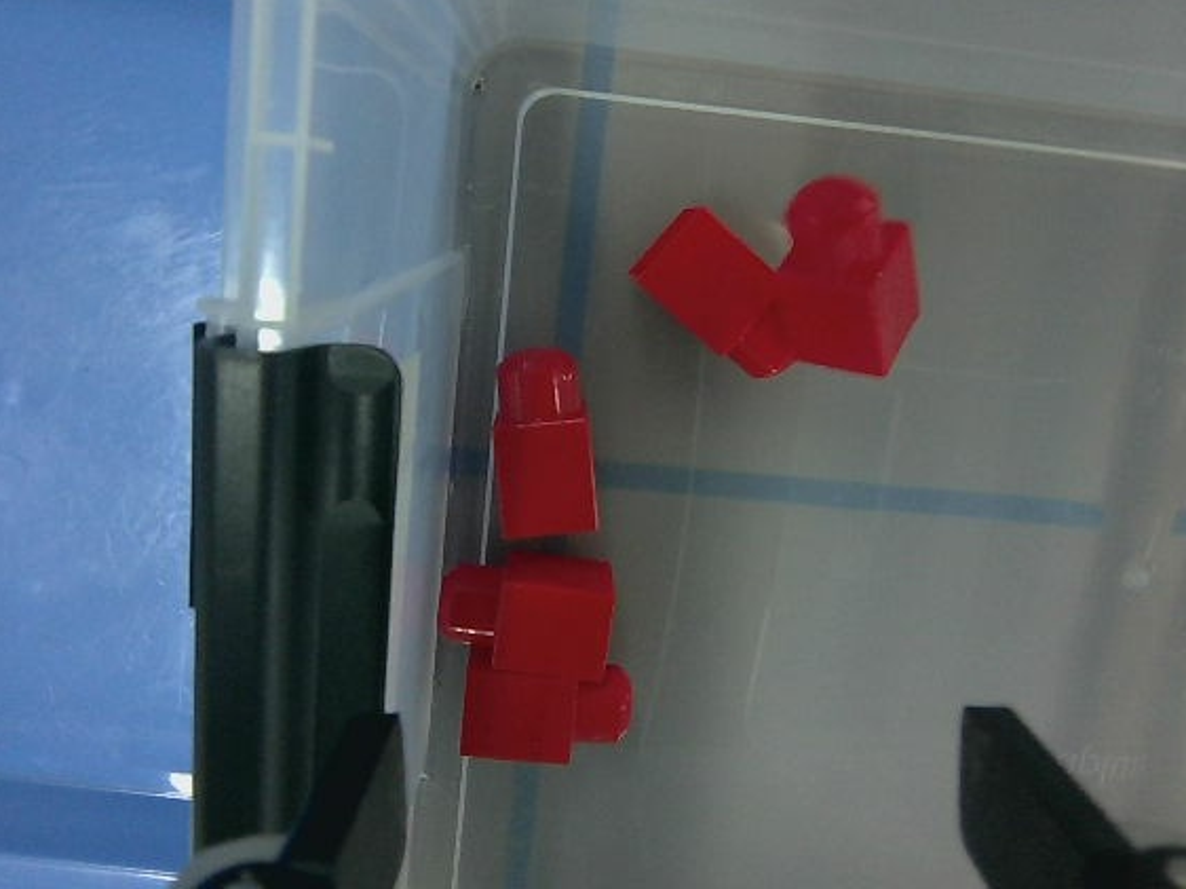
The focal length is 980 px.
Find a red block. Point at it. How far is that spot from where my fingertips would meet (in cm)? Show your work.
Where the fingertips would meet: pixel (676, 737), depth ~ 16.0 cm
Red block: pixel (541, 433), depth ~ 30.9 cm
Ahead = object depth - fingertip depth = 30.9 - 16.0 = 14.9 cm
Right of the fingertips ~ -3.1 cm
Down from the fingertips ~ -4.2 cm
Straight-line distance = sqrt(ahead**2 + right**2 + down**2) = sqrt(14.9**2 + (-3.1)**2 + (-4.2)**2) = 15.8 cm
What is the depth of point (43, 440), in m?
0.34
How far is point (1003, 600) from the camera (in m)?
0.37
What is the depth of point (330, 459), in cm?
16.9
